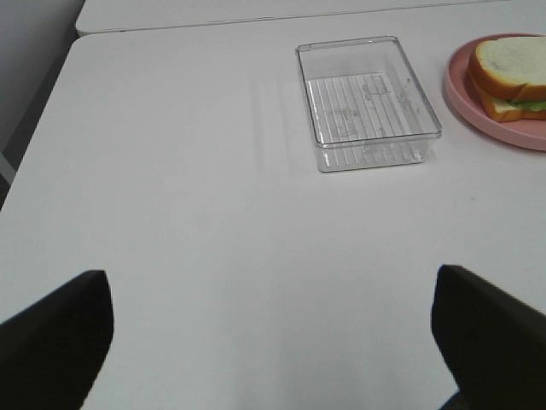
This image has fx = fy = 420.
Question: Guess how far the spot at pixel (x=264, y=21) is from the lens. Use a full sentence.
Answer: The z-distance from the camera to the spot at pixel (x=264, y=21) is 0.691 metres.

Question: What's the camera's distance to the sandwich at pixel (x=512, y=77)? Use a full sentence.
Answer: Relative to the camera, the sandwich at pixel (x=512, y=77) sits at a depth of 0.479 metres.

Question: Camera-to-spot at pixel (x=393, y=294) range? Use a full sentence.
Answer: Measured from the camera, the spot at pixel (x=393, y=294) is 0.374 metres away.

Question: Say the depth of the spot at pixel (x=124, y=91). Use a full sentence.
Answer: The camera depth at the spot at pixel (x=124, y=91) is 0.587 metres.

